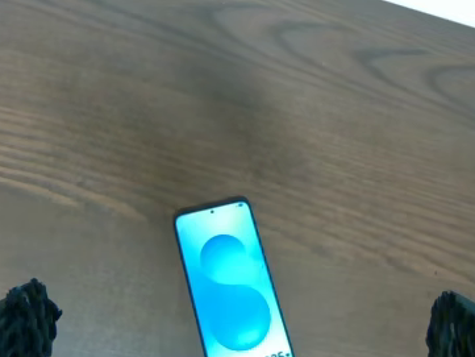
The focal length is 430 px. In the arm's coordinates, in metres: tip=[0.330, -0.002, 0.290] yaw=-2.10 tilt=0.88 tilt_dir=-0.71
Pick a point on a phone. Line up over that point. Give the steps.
Phone: pixel (242, 329)
Where the gripper would land: (161, 338)
Gap right in the picture ≈ 0.069 m
Gap up in the picture ≈ 0.009 m
Picture right, in the arm's axes = (cos(yaw), sin(yaw)) = (cos(-2.10), sin(-2.10)) = (-0.505, -0.863)
Picture up, in the arm's axes = (-sin(yaw), cos(yaw)) = (0.863, -0.505)
Move = gap right · picture right + gap up · picture up = 0.069 · (-0.505, -0.863) + 0.009 · (0.863, -0.505) = (-0.027, -0.064) m
Target = tip + move = (0.330, -0.002) + (-0.027, -0.064) = (0.303, -0.066) m
Length of the move = √((-0.027)² + (-0.064)²) = 0.069 m
Lined up already (within 0.02 m)? 0.069 ≥ 0.02, so no
